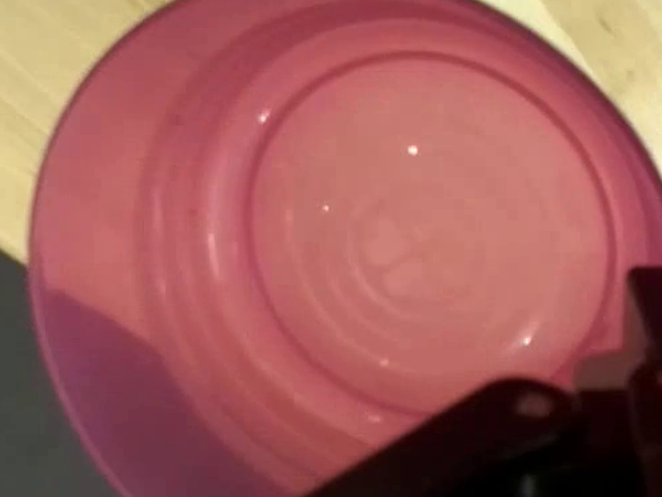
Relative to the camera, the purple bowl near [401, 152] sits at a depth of 18 centimetres.
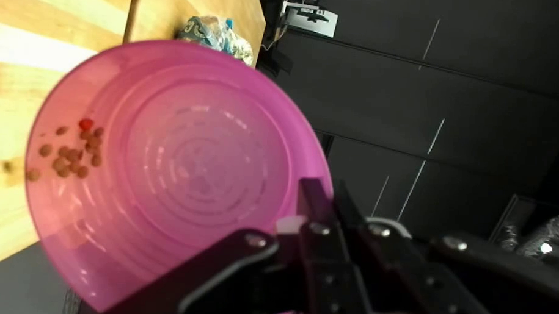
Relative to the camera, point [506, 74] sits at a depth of 517 centimetres.
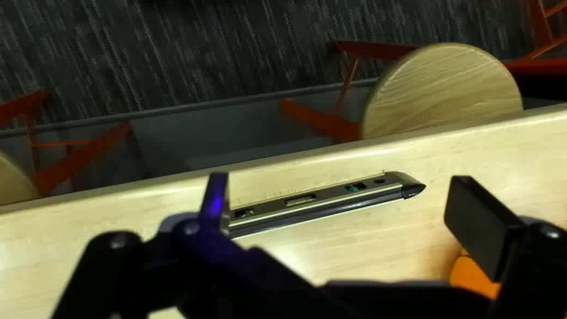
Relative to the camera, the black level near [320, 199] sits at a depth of 39 centimetres.
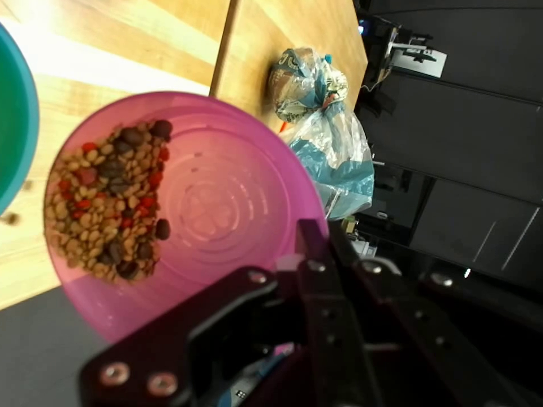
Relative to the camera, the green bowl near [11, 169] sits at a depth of 21 centimetres.
